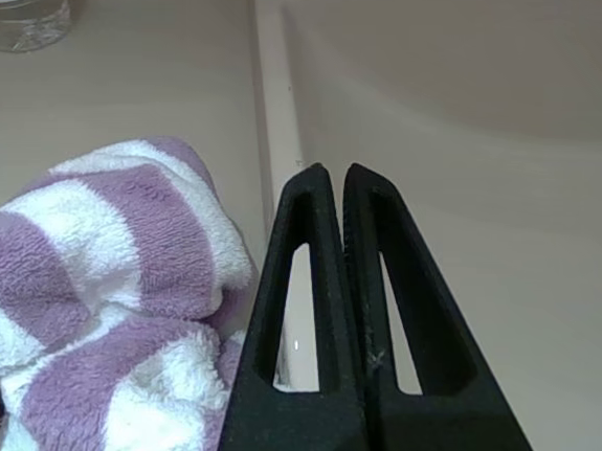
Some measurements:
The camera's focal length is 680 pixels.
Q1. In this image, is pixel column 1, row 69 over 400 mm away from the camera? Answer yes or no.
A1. Yes.

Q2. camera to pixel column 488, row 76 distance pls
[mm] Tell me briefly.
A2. Approximately 467 mm.

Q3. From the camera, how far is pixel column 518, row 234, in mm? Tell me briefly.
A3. Close to 420 mm.

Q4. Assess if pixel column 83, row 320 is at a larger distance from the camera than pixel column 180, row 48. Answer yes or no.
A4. No.

